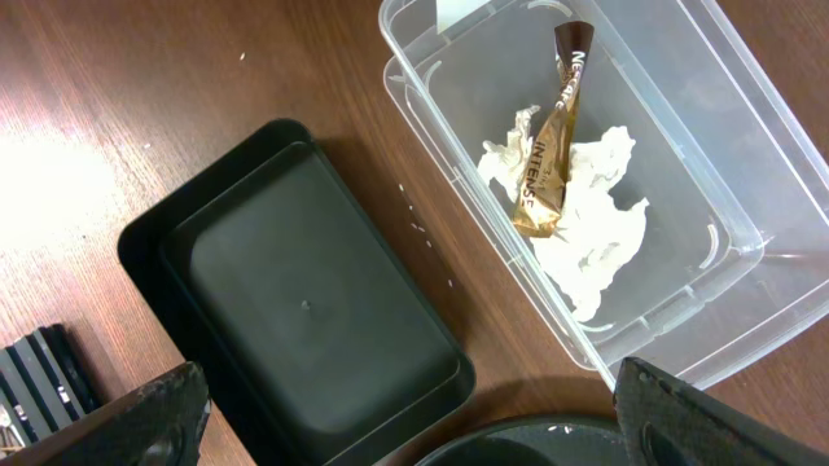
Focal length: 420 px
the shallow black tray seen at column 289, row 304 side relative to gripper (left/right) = left
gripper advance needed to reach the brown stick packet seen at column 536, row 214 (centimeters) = 23.7
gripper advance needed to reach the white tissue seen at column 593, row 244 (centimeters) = 23.1
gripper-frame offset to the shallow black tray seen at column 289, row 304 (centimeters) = 11.1 to the left, 14.7 down and 23.4 forward
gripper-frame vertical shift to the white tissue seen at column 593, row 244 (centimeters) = 8.5 down
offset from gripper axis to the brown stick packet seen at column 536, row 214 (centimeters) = 9.6 to the right and 6.1 down
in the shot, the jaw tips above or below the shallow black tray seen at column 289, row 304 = below
